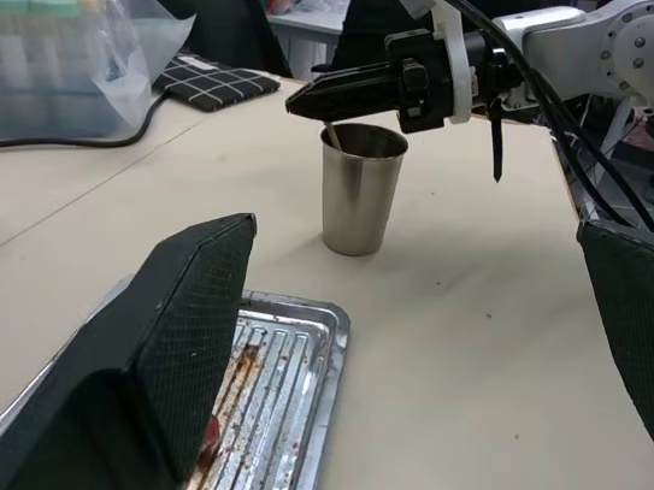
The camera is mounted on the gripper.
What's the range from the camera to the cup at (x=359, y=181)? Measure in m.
0.317 m
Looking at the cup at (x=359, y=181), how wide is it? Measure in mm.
50 mm
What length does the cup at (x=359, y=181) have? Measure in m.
0.096 m
